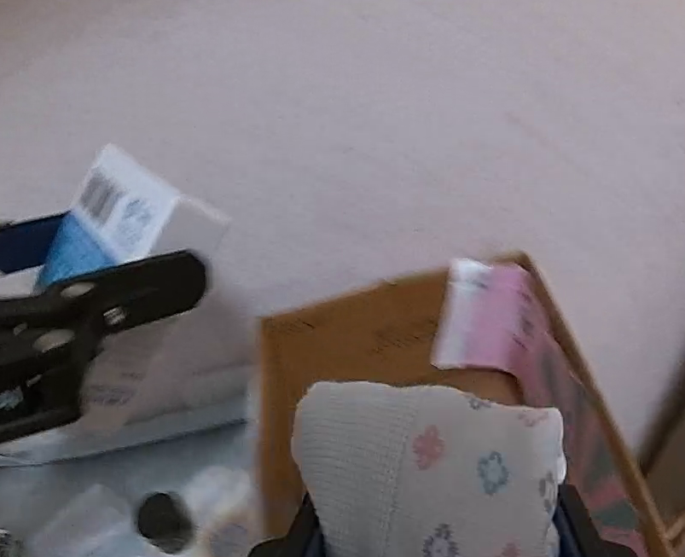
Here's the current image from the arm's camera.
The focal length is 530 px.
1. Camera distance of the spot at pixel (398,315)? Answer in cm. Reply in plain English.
In this image, the depth of the spot at pixel (398,315) is roughly 32.9 cm.
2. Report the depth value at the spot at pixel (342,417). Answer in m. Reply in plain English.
The depth of the spot at pixel (342,417) is 0.104 m.
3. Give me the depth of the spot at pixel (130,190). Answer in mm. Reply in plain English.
Seen from the camera, the spot at pixel (130,190) lies at a depth of 150 mm.
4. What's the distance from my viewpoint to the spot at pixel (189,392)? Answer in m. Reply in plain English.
The distance from the camera to the spot at pixel (189,392) is 0.390 m.
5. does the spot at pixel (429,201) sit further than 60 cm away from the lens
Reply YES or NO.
NO.
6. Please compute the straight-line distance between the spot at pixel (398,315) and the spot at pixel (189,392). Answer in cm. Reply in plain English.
As the crow flies, the spot at pixel (398,315) to the spot at pixel (189,392) is 17.9 cm.
